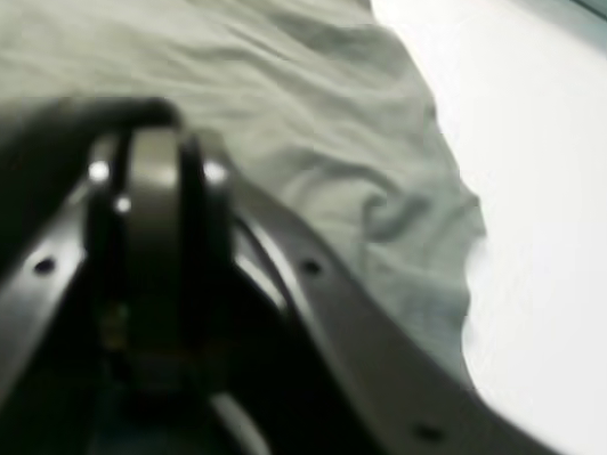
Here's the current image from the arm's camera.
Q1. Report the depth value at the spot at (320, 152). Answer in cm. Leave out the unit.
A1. 30.4

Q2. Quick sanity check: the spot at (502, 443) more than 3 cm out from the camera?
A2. yes

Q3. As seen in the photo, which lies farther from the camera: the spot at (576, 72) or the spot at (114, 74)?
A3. spot at (576, 72)

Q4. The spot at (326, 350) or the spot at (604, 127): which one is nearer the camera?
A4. spot at (326, 350)

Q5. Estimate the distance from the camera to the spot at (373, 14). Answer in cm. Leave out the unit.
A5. 44.5

